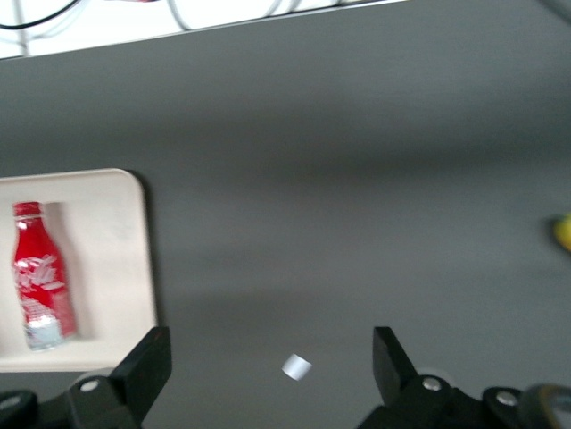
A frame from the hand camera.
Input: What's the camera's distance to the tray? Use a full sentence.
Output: The camera depth at the tray is 45.4cm.
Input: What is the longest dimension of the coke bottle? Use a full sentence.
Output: The estimate for the length of the coke bottle is 18.2cm.
